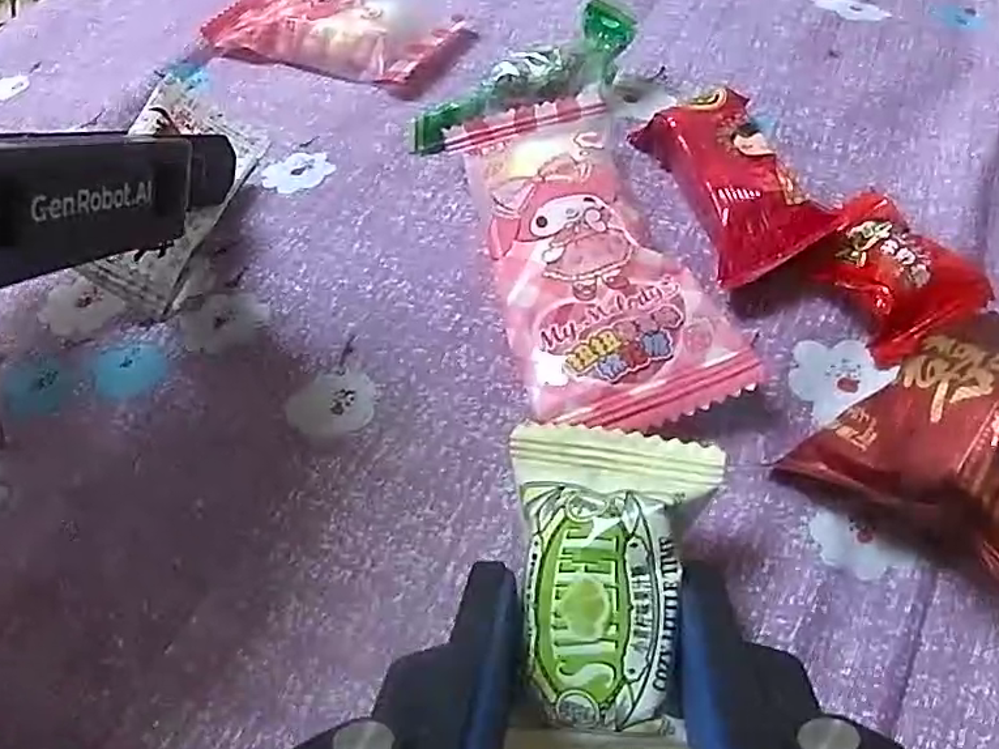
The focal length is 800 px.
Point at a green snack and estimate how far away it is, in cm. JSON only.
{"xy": [605, 496], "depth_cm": 11.8}
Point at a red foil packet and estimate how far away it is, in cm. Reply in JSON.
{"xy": [758, 217], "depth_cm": 16.8}
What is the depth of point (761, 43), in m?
0.235
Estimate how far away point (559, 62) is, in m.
0.200
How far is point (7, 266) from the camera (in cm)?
8.7
